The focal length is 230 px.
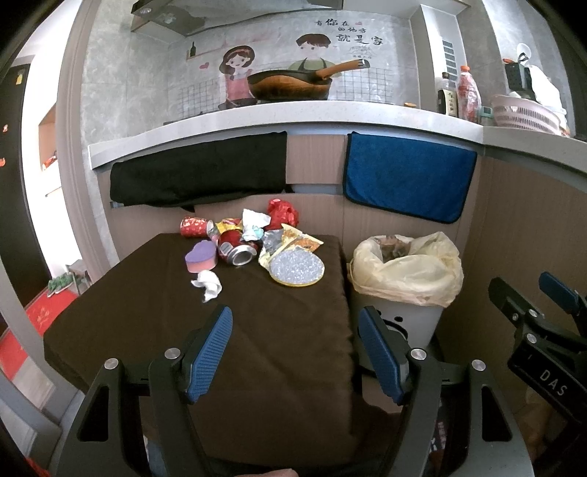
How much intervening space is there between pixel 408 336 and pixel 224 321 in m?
0.426

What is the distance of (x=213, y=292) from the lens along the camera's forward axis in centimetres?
37.9

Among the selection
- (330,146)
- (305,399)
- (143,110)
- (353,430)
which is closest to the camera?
(353,430)

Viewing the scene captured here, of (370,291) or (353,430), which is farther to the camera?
(370,291)

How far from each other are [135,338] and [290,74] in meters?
0.781

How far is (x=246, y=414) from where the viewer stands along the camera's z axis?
7.62 inches

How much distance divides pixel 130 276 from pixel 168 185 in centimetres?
29.2

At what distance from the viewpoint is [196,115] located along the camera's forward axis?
1010 millimetres

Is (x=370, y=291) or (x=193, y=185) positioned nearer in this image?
(x=370, y=291)

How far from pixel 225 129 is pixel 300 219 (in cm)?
31.5

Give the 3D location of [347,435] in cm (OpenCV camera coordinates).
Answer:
(5.5, 19.3, 16.8)

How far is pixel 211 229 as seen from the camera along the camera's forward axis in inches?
24.12

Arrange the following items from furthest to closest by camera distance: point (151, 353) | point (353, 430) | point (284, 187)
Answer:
1. point (284, 187)
2. point (151, 353)
3. point (353, 430)

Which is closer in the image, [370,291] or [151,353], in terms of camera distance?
[151,353]

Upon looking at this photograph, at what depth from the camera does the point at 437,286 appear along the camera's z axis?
34.9cm

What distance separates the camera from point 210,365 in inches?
3.08

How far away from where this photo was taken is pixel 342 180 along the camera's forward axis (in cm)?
54.3

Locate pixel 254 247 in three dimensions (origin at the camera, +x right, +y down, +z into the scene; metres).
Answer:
(-0.086, -0.002, 0.489)

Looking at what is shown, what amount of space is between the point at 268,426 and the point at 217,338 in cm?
17.5

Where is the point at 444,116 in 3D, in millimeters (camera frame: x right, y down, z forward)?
(373, -326, 396)

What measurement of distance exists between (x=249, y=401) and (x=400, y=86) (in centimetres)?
127.1

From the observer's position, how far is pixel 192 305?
1.167 feet

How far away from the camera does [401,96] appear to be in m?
0.832
